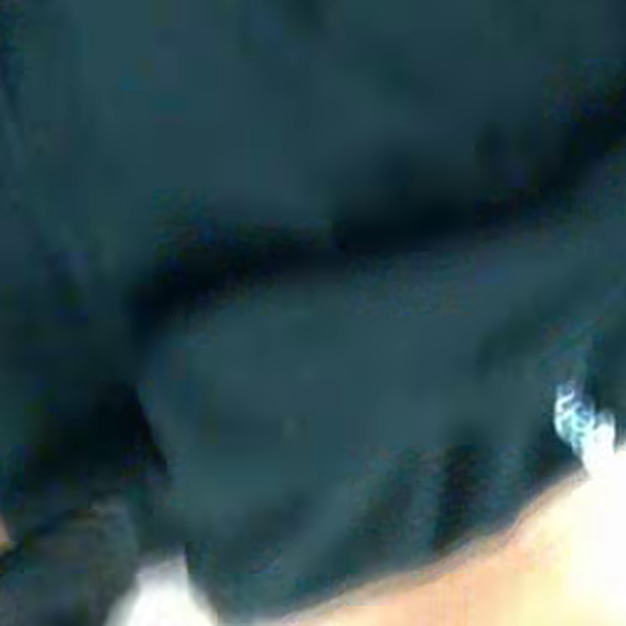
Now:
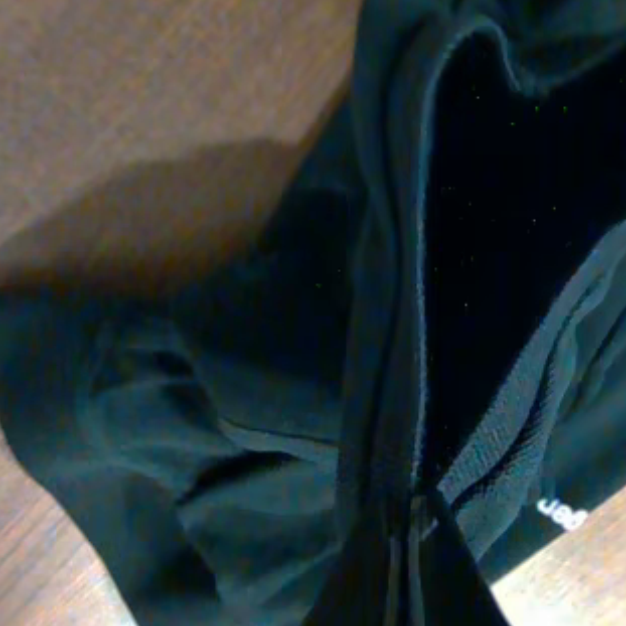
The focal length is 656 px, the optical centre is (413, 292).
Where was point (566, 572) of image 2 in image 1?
out of view
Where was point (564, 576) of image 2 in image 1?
out of view
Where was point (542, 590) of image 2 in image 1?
out of view
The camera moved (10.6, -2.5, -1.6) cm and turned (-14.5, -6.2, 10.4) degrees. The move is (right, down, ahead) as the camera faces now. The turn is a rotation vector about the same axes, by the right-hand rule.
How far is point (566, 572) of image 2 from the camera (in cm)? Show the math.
Match in image 1: out of view, so can't triangulate
Depth ≈ 33.7 cm
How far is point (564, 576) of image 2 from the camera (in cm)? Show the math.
Match in image 1: out of view, so can't triangulate
Depth ≈ 33.8 cm
